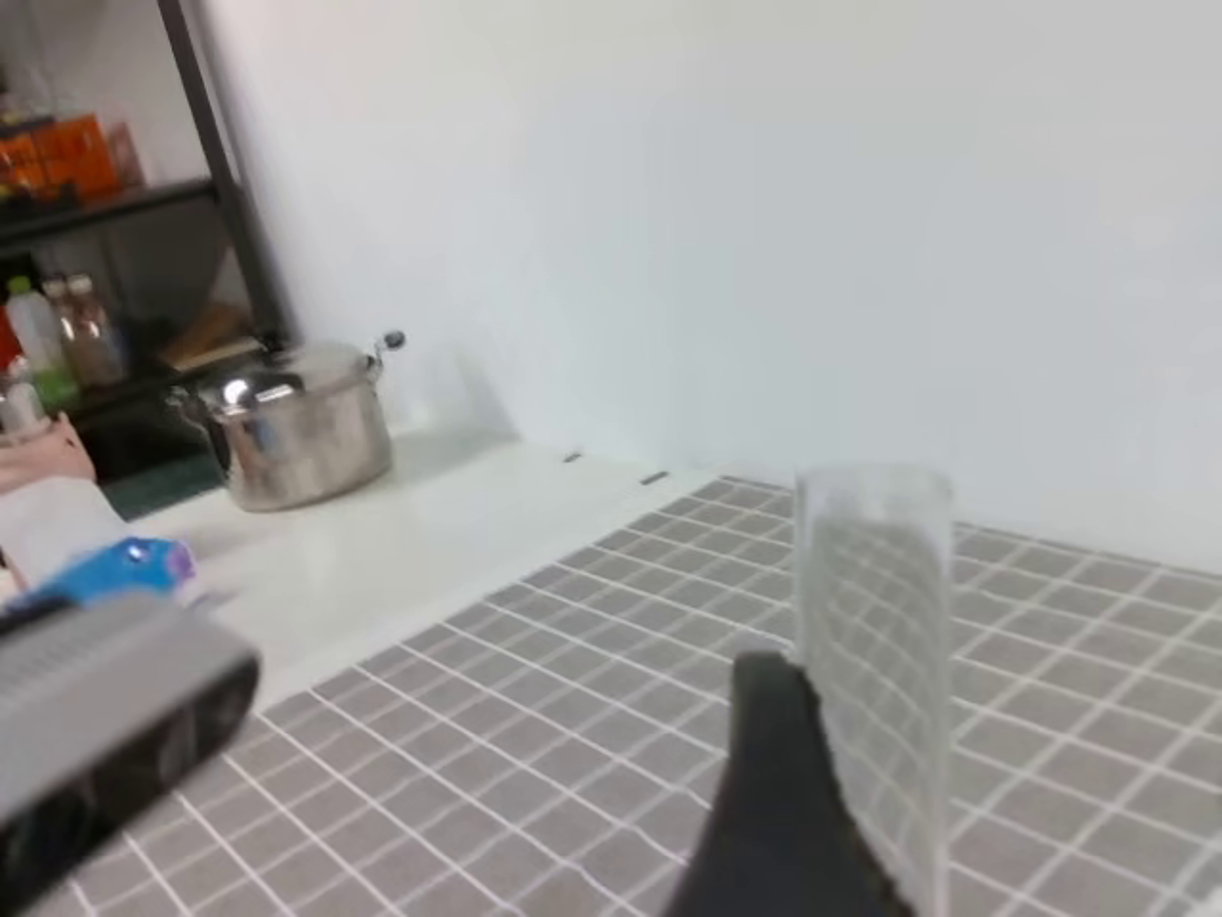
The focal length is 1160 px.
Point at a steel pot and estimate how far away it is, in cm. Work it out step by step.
Position in the image: (294, 425)
Edges: (283, 351), (316, 500)
Apparent span = sqrt((316 - 283)^2 + (500 - 351)^2) = 153 px
Real span: about 18.4 cm
Distance from the camera = focal length * real span / apparent span = 1160 * 18.4 / 153 = 139.5 cm
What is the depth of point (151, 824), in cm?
70.8
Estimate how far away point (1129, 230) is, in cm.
71.0
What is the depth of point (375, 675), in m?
0.840
